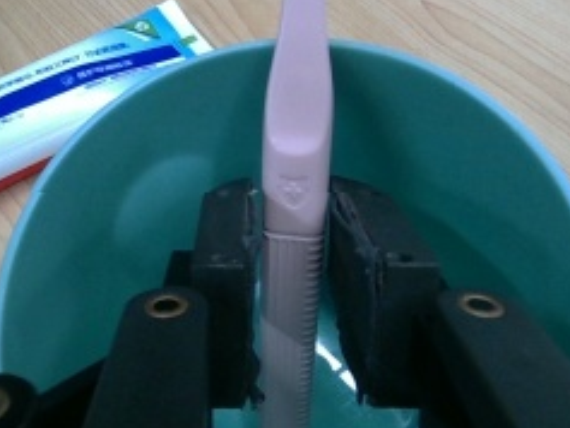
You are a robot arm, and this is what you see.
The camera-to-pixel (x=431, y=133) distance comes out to 99 mm.
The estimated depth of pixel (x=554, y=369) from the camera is 60 mm.
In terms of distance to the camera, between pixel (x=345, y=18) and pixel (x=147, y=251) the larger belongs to pixel (x=345, y=18).
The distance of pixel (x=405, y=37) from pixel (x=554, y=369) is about 190 mm.
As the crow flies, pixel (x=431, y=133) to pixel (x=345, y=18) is 152 mm.
